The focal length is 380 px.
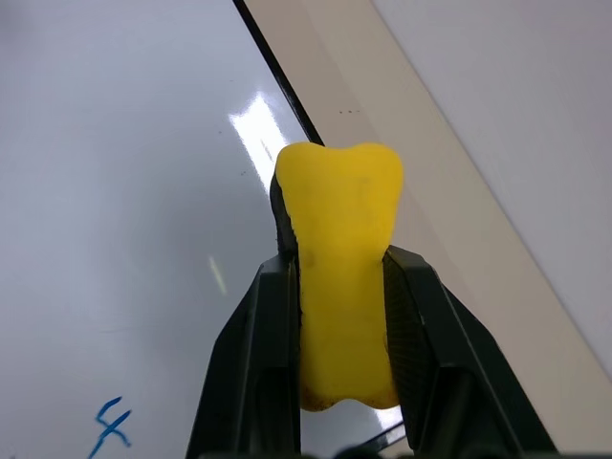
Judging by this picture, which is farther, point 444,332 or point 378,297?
point 378,297

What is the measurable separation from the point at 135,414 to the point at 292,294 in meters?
0.108

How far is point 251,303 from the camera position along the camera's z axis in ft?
0.241

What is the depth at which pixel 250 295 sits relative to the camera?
3.08 inches

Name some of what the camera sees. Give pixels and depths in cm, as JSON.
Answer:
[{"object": "eraser", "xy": [343, 278], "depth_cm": 9.1}]

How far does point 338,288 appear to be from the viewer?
0.091 meters

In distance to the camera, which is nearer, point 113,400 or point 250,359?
point 250,359

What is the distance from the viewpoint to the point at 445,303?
71mm

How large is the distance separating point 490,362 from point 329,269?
0.040 metres

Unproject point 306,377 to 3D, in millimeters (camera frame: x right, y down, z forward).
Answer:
(1, 33, 83)

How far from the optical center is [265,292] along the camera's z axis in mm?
75

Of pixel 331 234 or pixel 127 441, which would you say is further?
pixel 127 441

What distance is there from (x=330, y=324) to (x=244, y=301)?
0.023 meters

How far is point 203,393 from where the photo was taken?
2.40 inches

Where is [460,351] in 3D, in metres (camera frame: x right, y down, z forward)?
(0.027, 0.021, 0.063)

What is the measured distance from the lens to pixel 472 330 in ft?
0.222

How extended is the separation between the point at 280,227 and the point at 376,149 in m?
0.033

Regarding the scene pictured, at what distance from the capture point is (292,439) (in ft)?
0.216
